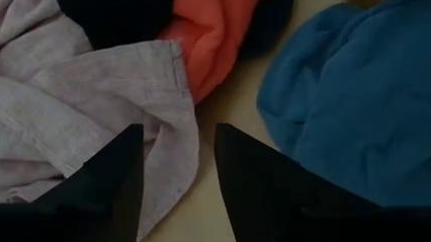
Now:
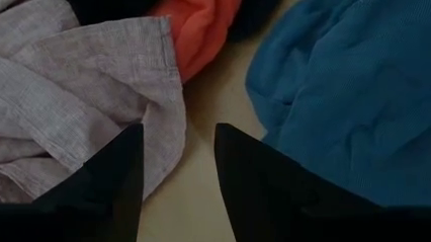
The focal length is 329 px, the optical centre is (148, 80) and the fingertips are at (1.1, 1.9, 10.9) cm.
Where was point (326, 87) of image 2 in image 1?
[338, 107]
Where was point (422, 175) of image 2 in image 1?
out of view
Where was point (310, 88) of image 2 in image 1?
[322, 108]
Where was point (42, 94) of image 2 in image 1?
[58, 117]
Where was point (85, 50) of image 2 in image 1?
[98, 73]
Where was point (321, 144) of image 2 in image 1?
[336, 163]
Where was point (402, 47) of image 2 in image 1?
[413, 65]
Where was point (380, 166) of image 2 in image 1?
[397, 185]
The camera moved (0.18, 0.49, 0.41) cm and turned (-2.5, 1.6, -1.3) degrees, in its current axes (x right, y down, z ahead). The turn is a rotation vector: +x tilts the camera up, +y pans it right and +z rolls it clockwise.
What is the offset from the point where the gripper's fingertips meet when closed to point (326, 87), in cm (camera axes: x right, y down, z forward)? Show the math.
In image 1: (338, 107)
Lens distortion: small
Without the rotation = (338, 107) rotated by (2.5, -1.6, 1.3) degrees = (325, 96)
Shift in y = 96 - 87 = 9 px, too small to triangulate
Depth ≈ 15.9 cm
Right of the camera = (x - centre x) · depth / focal length = (326 - 148) · 15.9 / 329 = 8.6 cm
Down from the camera = (y - centre y) · depth / focal length = (87 - 80) · 15.9 / 329 = 0.3 cm
From the fingertips = (right, down, depth) - fingertips = (8.6, 0.3, 15.9) - (1.1, 1.9, 10.9) = (7.5, -1.6, 5.0) cm
If I closed now, would that point be between the fingertips? no
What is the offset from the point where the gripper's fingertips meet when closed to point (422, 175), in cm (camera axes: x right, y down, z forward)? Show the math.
In image 1: out of view, so can't triangulate
Depth ≈ 15.1 cm
Right of the camera = (x - centre x) · depth / focal length = (422 - 148) · 15.1 / 329 = 12.6 cm
Down from the camera = (y - centre y) · depth / focal length = (175 - 80) · 15.1 / 329 = 4.4 cm
From the fingertips = (right, down, depth) - fingertips = (12.6, 4.4, 15.1) - (1.1, 1.9, 10.9) = (11.5, 2.5, 4.2) cm
If I closed now, would that point be between the fingertips? no
